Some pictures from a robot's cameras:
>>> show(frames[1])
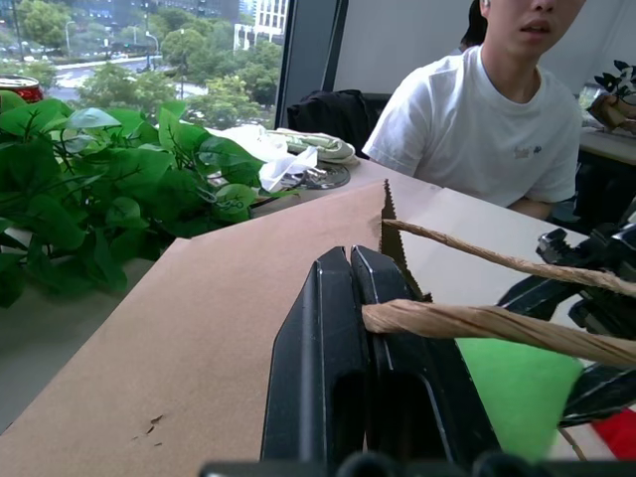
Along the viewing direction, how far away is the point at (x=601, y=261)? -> Roughly 20.1 centimeters.
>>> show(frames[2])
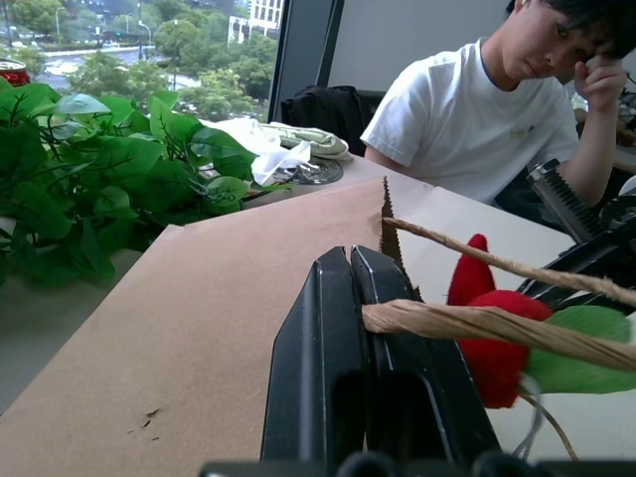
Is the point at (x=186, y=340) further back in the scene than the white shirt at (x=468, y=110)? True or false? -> False.
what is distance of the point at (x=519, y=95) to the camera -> Roughly 83.2 centimeters.
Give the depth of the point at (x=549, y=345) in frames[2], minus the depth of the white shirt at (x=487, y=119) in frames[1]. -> -76.0 centimeters.
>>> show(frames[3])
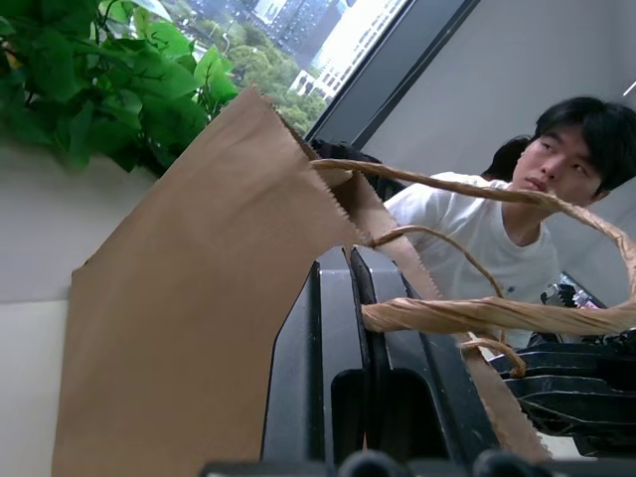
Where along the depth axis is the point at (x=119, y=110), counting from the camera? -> Roughly 31.5 centimeters.
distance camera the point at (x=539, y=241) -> Roughly 84.6 centimeters.
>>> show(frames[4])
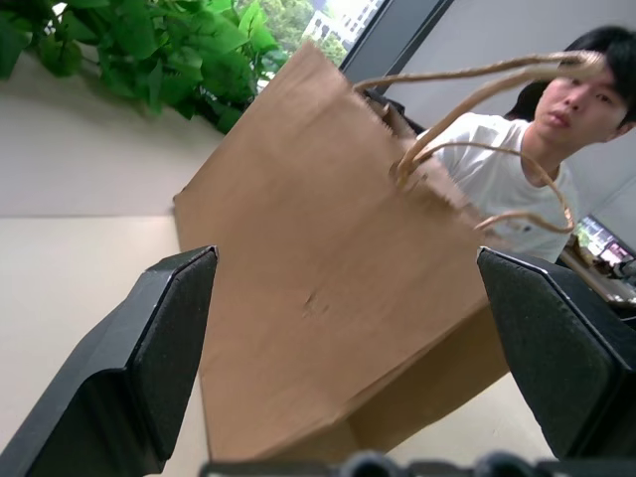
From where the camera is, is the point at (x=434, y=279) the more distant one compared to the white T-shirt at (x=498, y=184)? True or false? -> False.
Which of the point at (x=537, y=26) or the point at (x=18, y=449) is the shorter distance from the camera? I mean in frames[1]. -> The point at (x=18, y=449).
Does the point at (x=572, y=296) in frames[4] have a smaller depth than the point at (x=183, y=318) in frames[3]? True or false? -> True.
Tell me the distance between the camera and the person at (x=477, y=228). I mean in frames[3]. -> Roughly 84.6 centimeters.
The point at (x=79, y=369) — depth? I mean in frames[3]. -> Roughly 16.4 centimeters.
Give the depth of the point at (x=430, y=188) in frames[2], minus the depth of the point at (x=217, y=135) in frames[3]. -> 59.6 centimeters.
